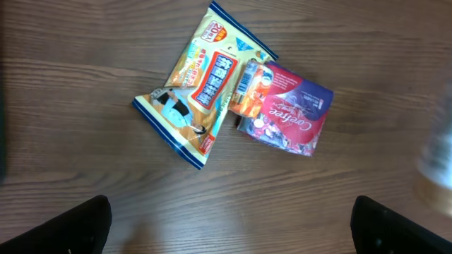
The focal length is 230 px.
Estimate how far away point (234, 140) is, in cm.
40.1
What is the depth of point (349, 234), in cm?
48.0
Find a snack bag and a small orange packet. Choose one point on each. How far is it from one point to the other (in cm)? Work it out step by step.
Snack bag: pixel (184, 108), depth ≈ 33.6 cm
Small orange packet: pixel (255, 83), depth ≈ 31.0 cm
Offset across the image ≈ 10.5 cm
Depth offset = 33.6 - 31.0 = 2.6 cm
Straight-line distance = sqrt(offset across the image^2 + depth offset^2) = sqrt(10.5^2 + 2.6^2) = 10.8 cm
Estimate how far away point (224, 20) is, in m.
0.362
